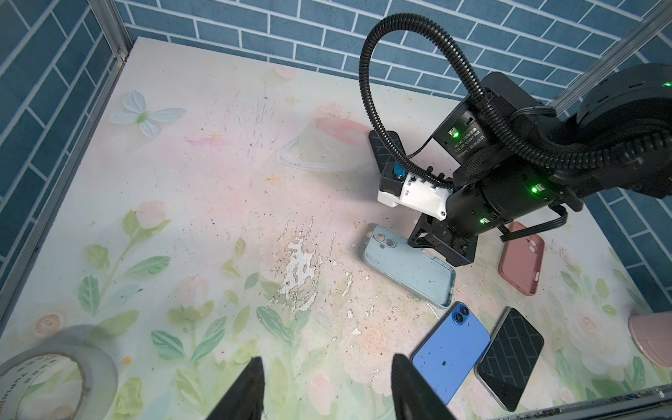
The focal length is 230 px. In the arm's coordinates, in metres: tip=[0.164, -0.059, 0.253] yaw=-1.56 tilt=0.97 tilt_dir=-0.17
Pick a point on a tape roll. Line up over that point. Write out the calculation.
Tape roll: pixel (54, 378)
Where the gripper would land: (277, 364)
Error right in the image ≈ -0.238 m
Error up in the image ≈ -0.009 m
Image right, in the arm's axes = (cos(yaw), sin(yaw)) = (cos(-1.56), sin(-1.56)) = (0.011, -1.000)
Image up, in the arm's axes = (-sin(yaw), cos(yaw)) = (1.000, 0.011)
Move = error right * image right + error up * image up = -0.238 * (0.011, -1.000) + (-0.009) * (1.000, 0.011) = (-0.012, 0.238) m
Target = tip + move = (0.164, -0.059) + (-0.012, 0.238) = (0.152, 0.179) m
Length of the move = sqrt((-0.012)^2 + 0.238^2) = 0.238 m
Lined up before the move (within 0.02 m)? 0.238 >= 0.02, so no
